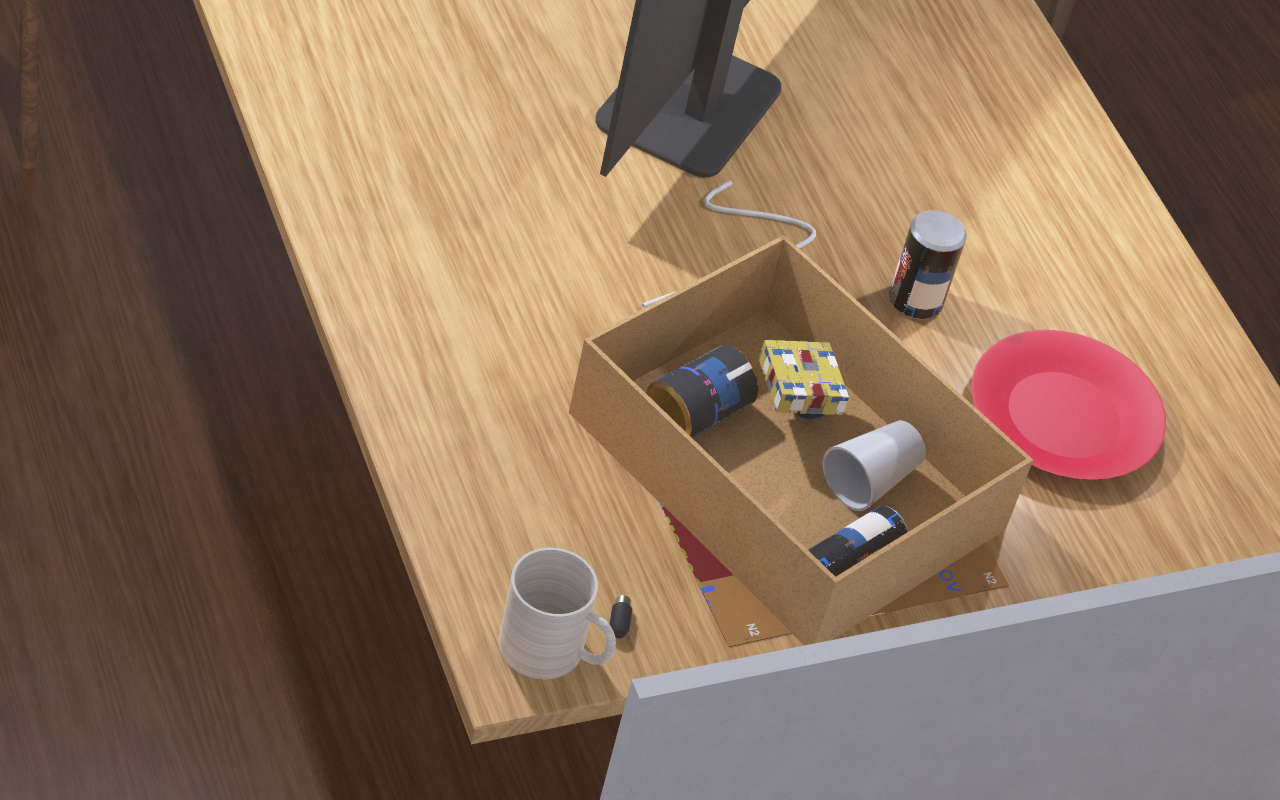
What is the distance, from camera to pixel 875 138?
363.1cm

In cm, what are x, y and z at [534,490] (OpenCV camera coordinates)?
(-11.4, 9.8, 316.1)

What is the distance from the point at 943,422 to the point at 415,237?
0.652 meters

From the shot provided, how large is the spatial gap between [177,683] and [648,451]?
108.4cm

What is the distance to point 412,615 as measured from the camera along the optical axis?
410.6 cm

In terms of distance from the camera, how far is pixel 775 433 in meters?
3.269

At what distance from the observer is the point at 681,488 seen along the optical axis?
3132 millimetres

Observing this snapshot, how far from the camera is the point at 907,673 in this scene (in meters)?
2.536

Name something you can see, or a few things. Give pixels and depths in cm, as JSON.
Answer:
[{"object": "cup", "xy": [872, 463], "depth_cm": 316.4}, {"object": "plug", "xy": [621, 616], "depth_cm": 303.7}]

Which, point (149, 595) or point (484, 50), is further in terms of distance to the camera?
point (149, 595)

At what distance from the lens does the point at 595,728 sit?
402.7cm

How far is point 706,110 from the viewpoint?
11.735ft

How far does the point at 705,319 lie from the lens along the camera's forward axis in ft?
10.856

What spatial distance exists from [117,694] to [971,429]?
1.349 meters

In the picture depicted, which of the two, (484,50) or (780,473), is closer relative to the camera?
(780,473)

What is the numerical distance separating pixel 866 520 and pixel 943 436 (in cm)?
16.3

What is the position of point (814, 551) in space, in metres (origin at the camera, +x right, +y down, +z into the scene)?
(0.185, 0.160, 3.097)

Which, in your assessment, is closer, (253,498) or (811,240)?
(811,240)
